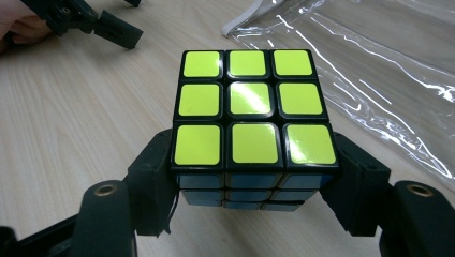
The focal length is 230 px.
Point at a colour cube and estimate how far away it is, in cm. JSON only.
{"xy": [254, 160], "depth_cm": 7.5}
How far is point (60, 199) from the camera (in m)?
0.159
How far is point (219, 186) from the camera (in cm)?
8.5
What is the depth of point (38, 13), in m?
0.193
